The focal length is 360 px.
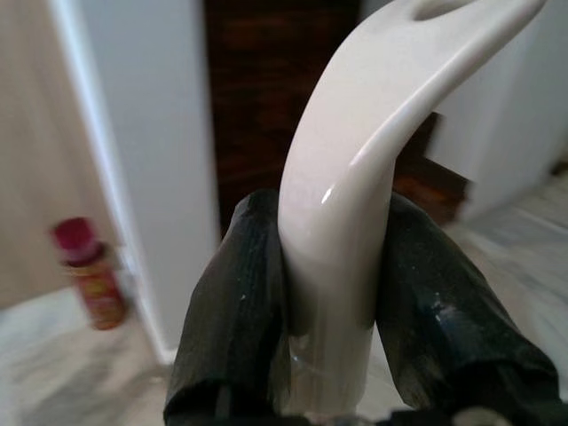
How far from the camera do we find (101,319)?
0.899 metres

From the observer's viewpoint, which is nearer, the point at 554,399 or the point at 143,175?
the point at 554,399

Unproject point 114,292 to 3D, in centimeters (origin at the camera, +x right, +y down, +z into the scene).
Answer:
(-41.7, 20.7, 88.2)

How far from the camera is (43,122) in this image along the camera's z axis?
810 millimetres

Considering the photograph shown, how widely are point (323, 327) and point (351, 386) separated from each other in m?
0.030

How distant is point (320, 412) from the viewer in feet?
0.297

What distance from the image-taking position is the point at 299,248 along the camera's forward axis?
0.064 metres

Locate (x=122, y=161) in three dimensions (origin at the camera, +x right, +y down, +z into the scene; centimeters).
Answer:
(-21.9, -6.3, 48.7)

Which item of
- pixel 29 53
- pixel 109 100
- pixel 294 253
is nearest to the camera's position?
pixel 294 253

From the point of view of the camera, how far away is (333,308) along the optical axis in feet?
0.225

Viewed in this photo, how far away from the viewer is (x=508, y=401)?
0.074m

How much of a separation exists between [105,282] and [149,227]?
0.384 metres

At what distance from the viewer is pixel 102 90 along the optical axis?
1.404ft

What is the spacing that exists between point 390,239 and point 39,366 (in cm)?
106.2

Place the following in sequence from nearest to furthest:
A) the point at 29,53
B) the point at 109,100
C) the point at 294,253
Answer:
the point at 294,253 < the point at 109,100 < the point at 29,53

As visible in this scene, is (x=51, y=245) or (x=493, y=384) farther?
(x=51, y=245)

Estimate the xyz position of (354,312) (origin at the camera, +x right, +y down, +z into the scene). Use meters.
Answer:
(0.014, 0.021, 0.072)

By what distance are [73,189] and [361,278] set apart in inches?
39.47

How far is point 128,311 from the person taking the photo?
95.4cm

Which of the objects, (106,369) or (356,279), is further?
(106,369)

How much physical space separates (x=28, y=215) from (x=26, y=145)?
0.179 m

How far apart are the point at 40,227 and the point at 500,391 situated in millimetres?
1070

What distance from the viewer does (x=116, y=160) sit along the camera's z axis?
48.2 cm
